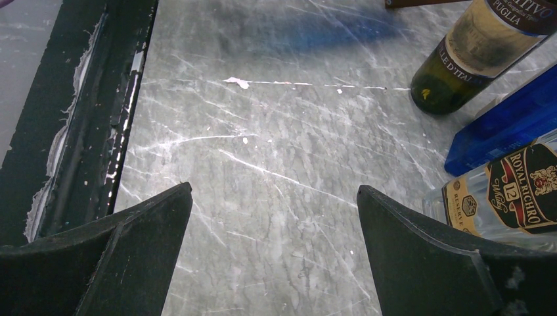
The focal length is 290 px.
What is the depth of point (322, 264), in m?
0.294
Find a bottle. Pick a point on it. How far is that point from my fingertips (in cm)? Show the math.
Where the fingertips would meet: pixel (272, 192), depth ~ 14.9 cm
Bottle: pixel (502, 27), depth ~ 24.8 cm
Forward = object depth - fingertip depth = 24.8 - 14.9 = 9.9 cm
Right of the fingertips ~ 19.8 cm
Down from the fingertips ~ -13.2 cm
Total distance = sqrt(forward**2 + right**2 + down**2) = sqrt(9.9**2 + 19.8**2 + (-13.2)**2) = 25.8 cm
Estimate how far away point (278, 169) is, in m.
0.328
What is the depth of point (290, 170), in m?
0.329
